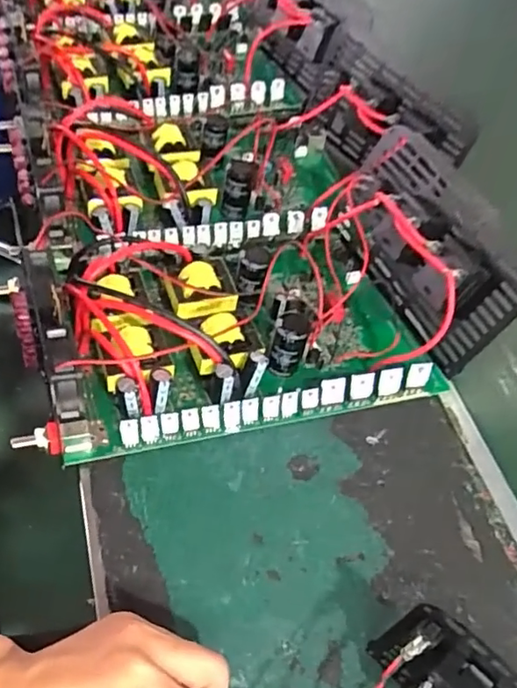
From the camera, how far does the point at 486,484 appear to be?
0.42 m

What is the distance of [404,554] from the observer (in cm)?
36.3

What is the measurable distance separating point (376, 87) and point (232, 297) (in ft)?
0.93

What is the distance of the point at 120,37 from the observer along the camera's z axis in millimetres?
721

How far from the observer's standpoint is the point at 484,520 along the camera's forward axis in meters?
0.39

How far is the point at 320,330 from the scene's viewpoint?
0.46m

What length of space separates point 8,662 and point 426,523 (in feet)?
0.89

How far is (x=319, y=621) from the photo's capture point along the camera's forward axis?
1.052 feet

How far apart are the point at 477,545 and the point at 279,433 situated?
0.481 ft

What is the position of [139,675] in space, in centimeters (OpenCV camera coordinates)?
(-5.2, 14.7, 22.2)

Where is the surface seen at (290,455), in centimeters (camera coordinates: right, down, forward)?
(1.9, 8.3, 40.1)

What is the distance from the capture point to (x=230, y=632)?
1.004 ft

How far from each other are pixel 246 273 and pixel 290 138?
24.8cm

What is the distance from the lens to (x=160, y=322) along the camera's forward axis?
1.308 feet

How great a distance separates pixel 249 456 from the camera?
0.40m

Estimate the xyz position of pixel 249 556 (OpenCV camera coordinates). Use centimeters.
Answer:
(-0.6, 13.4, 34.0)

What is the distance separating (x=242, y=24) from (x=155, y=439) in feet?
1.88

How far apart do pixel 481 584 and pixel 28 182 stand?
0.47 metres
